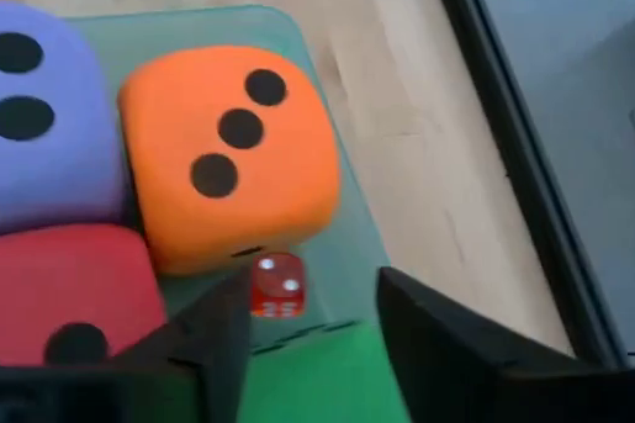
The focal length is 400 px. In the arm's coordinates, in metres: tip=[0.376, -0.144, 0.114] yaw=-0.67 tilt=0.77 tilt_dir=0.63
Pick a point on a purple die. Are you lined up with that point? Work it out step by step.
Purple die: at (3, 162)
Where the gripper would land if it went straight down: (288, 299)
Gap right in the picture ≈ -0.089 m
Gap up in the picture ≈ 0.033 m
Picture right, in the arm's axes = (cos(yaw), sin(yaw)) = (cos(-0.67), sin(-0.67)) = (0.784, -0.621)
Picture up, in the arm's axes = (-sin(yaw), cos(yaw)) = (0.621, 0.784)
Move = gap right × picture right + gap up × picture up = -0.089 × (0.784, -0.621) + 0.033 × (0.621, 0.784) = (-0.049, 0.081) m
New position = tip + move = (0.376, -0.144) + (-0.049, 0.081) = (0.327, -0.063) m
Distance to move = √((-0.049)² + 0.081²) = 0.095 m
Lined up (within 0.02 m)? 0.095 ≥ 0.02, so no
